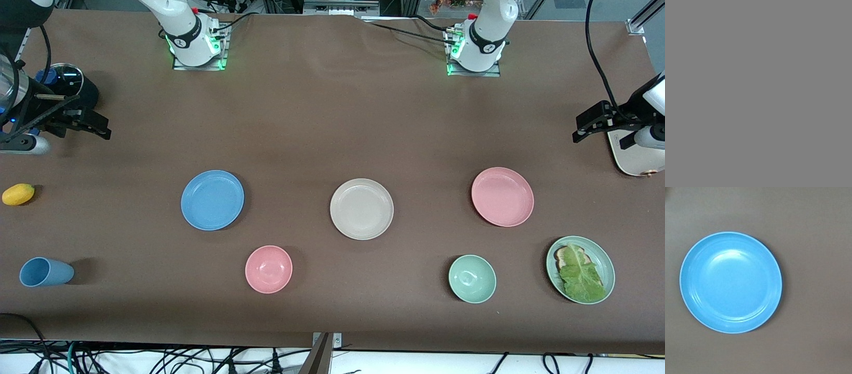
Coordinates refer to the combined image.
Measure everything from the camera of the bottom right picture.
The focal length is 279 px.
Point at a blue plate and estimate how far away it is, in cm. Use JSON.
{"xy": [730, 282], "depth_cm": 55.4}
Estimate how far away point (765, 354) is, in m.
0.590
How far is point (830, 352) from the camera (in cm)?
58.7
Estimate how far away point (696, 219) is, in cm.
53.4
